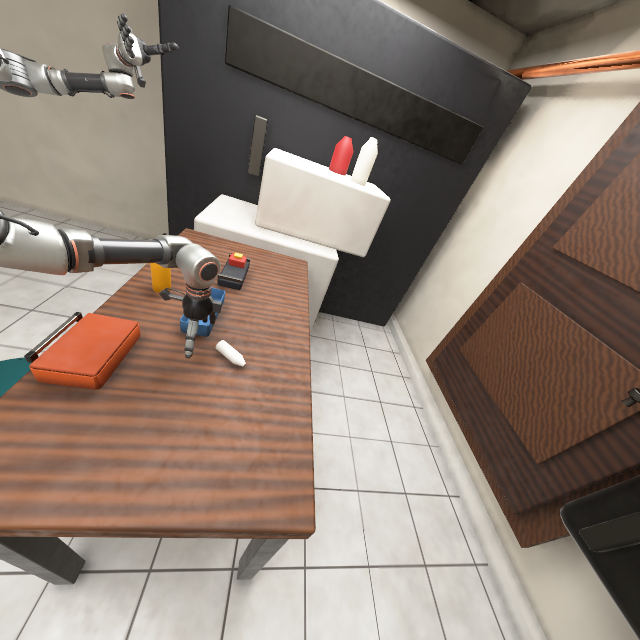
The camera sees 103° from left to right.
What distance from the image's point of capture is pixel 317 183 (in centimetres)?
143.1

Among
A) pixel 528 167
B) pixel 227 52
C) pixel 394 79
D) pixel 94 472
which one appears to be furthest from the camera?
pixel 528 167

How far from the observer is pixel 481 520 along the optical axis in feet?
4.523

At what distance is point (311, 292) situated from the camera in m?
1.741

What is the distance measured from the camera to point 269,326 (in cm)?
97.0

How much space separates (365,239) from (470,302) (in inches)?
36.62

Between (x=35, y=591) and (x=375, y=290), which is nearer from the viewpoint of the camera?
(x=35, y=591)

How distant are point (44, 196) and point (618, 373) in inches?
165.23

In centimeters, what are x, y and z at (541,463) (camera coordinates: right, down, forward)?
(98.6, 63.9, 111.6)

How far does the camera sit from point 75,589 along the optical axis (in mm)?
853

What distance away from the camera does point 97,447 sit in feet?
1.702

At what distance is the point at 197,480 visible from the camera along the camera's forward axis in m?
0.528

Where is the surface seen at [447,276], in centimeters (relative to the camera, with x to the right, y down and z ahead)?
(109.5, -37.4, 215.4)

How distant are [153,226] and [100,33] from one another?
1.342 metres

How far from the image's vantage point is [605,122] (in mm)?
1270

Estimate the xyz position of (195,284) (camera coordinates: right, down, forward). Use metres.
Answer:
(-0.297, -0.085, 0.599)

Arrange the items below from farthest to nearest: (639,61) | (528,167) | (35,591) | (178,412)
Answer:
(528,167)
(639,61)
(35,591)
(178,412)

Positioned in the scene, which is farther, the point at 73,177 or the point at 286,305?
the point at 73,177

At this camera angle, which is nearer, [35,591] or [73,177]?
[35,591]

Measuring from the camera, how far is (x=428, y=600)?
111.5 centimetres

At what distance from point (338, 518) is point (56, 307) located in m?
2.176

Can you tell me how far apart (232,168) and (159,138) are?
3.203 ft

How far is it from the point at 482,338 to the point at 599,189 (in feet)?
2.777
